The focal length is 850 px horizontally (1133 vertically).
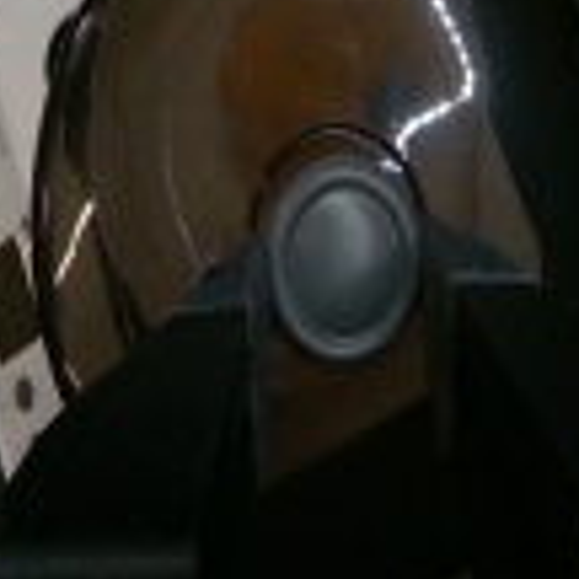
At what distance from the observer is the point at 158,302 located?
149 mm

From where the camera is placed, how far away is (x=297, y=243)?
126 mm

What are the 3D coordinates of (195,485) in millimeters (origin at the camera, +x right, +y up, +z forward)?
(-9, -13, 80)

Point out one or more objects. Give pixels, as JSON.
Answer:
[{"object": "pot lid", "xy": [286, 24]}]

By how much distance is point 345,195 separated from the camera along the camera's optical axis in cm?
12.6

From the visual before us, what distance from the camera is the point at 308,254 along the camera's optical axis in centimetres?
12.6

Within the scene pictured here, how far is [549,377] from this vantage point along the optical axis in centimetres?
9.2

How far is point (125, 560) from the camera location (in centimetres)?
7.4

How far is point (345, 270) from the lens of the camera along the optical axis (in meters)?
0.126

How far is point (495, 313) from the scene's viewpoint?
0.348 feet

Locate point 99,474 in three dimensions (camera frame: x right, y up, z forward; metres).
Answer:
(-0.018, -0.013, 0.082)
